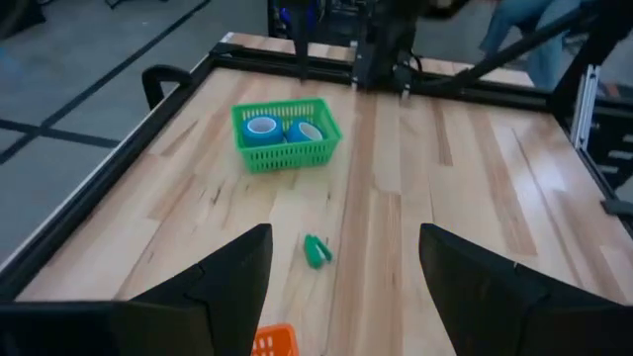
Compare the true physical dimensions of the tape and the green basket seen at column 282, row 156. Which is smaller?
the tape
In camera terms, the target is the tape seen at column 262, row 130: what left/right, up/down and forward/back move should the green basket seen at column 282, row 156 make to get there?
33 mm to the left, 43 mm up and 27 mm forward
